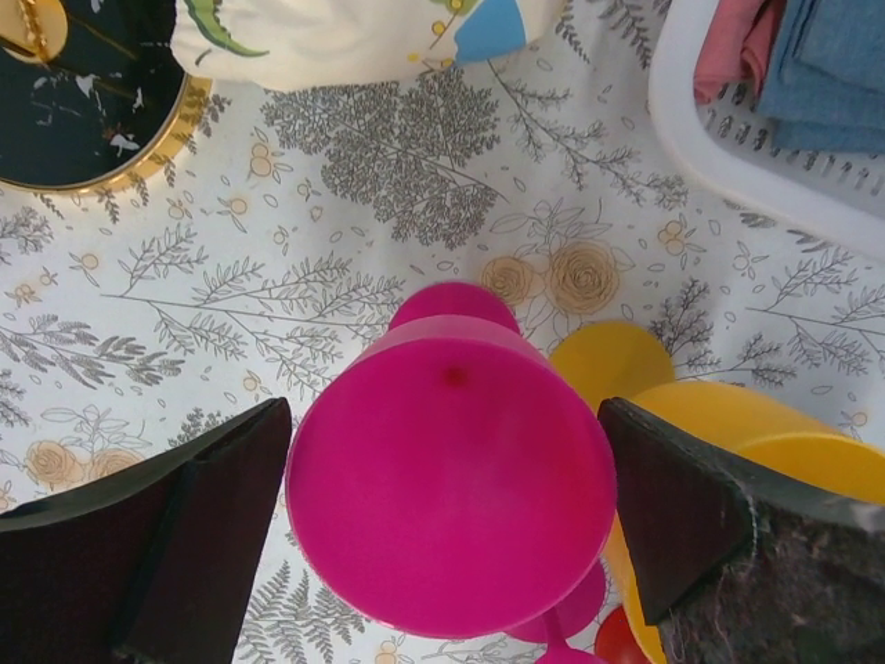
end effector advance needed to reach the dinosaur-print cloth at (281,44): 14.7 centimeters
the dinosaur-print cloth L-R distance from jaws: 6.7 centimeters left
